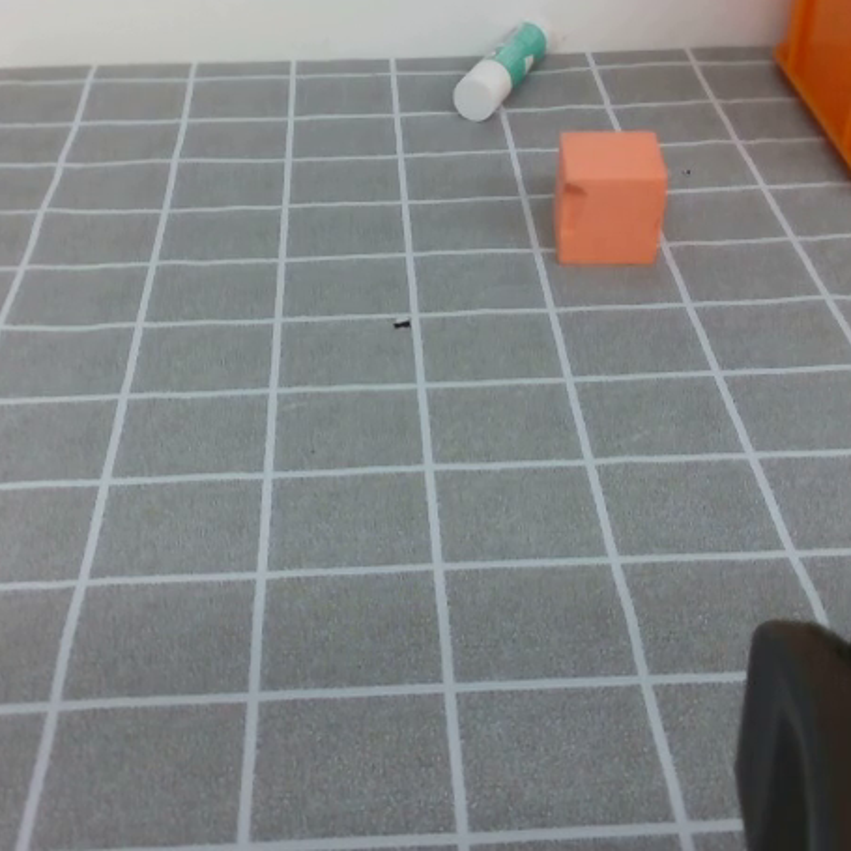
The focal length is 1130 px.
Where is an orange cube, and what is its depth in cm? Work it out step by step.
Pixel: (612, 176)
Endpoints: (611, 133), (611, 264)
Span in pixels = 264 - 133 = 131 px
Real span: about 4.5 cm
Distance = focal length * real span / span in pixels = 1130 * 4.5 / 131 = 38.8 cm
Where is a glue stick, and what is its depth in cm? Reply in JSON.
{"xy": [496, 75], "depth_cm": 47.6}
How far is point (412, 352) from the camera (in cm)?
35.4
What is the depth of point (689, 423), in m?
0.33
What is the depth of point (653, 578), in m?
0.28
